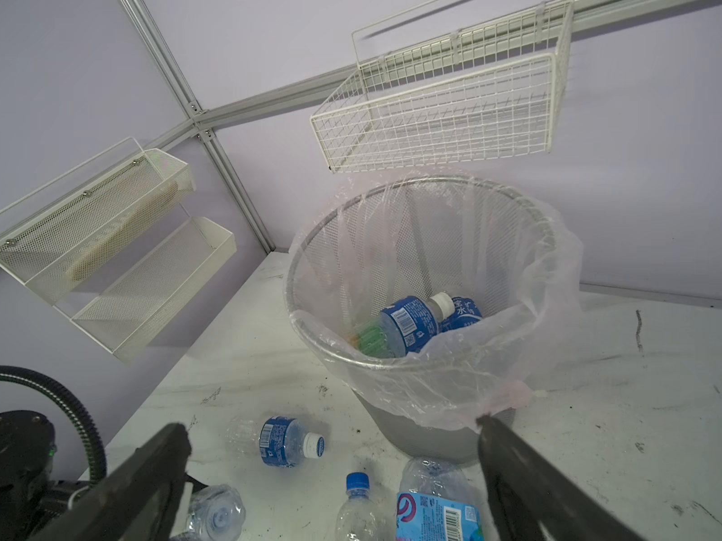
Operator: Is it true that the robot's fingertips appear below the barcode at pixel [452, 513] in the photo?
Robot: No.
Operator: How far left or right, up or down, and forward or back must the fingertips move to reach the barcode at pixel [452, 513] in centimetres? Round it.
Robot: Right by 14 cm, down by 30 cm, forward by 12 cm.
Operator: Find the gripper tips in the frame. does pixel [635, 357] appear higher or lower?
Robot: Higher.
